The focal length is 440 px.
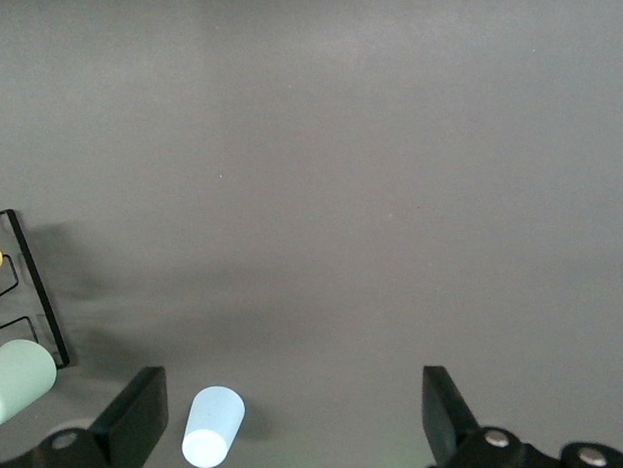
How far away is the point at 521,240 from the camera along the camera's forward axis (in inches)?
22.66

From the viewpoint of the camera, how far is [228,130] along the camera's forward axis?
1.767ft

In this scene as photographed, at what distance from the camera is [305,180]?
555mm

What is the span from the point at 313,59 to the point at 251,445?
0.550m

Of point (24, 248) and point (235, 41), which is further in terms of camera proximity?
point (24, 248)

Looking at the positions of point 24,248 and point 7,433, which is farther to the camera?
point 7,433

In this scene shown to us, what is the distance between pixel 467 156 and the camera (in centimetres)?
54.8

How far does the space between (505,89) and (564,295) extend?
0.292 meters

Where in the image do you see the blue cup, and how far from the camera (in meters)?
(213, 426), 0.558 meters

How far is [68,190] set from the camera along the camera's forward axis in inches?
21.91

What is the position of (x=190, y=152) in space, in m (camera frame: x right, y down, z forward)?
(-0.152, -0.102, 0.545)

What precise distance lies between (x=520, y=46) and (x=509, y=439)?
1.754ft

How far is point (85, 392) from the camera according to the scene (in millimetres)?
630

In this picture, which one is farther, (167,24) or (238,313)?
(238,313)

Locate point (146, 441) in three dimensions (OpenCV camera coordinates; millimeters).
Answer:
(-51, 64, 136)

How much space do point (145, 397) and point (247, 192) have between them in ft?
1.436

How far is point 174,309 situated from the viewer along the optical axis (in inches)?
23.55

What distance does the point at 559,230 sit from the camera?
57.2 cm
